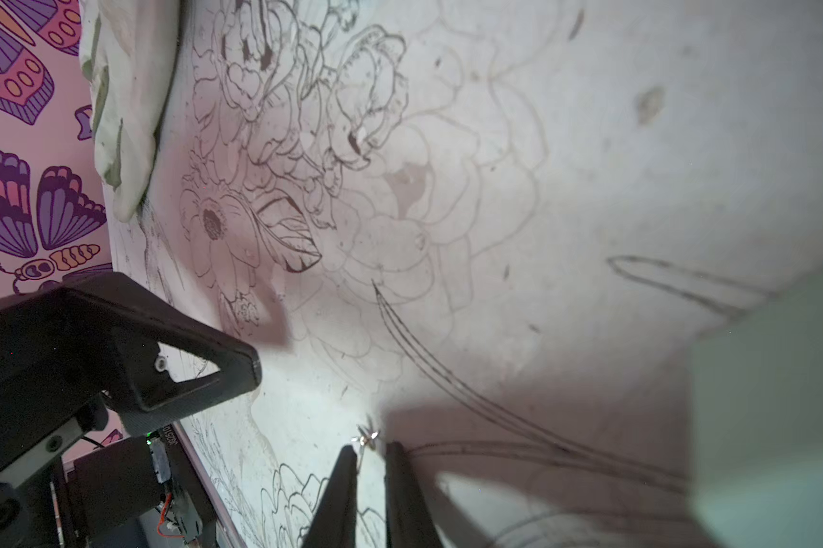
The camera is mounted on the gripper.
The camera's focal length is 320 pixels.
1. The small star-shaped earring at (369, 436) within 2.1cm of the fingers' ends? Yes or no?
Yes.
